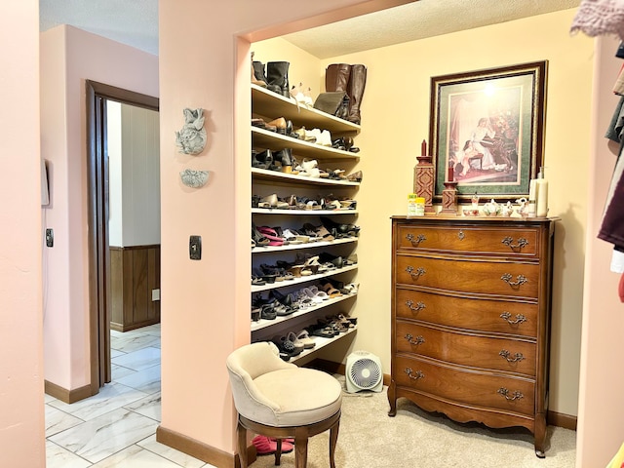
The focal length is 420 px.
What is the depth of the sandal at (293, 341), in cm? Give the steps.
Opposite edges: (287, 334), (303, 350)
True size: about 14.7 cm
Apparent size = sqrt((303 - 287)^2 + (350 - 334)^2) = 23 px
Depth = focal length * true size / apparent size = 420 * 14.7 / 23 = 268.4 cm
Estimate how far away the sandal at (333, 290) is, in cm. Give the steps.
Opposite edges: (325, 283), (337, 297)
True size: about 13.7 cm
Apparent size = sqrt((337 - 325)^2 + (297 - 283)^2) = 18 px
Depth = focal length * true size / apparent size = 420 * 13.7 / 18 = 319.7 cm
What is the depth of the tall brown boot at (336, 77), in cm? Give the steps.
Opposite edges: (338, 63), (338, 91)
True size: about 21.7 cm
Apparent size = 91 - 63 = 28 px
Depth = focal length * true size / apparent size = 420 * 21.7 / 28 = 325.5 cm
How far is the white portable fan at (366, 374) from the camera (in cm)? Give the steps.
Opposite edges: (361, 351), (361, 392)
True size: about 30.0 cm
Apparent size = 392 - 351 = 41 px
Depth = focal length * true size / apparent size = 420 * 30.0 / 41 = 307.3 cm
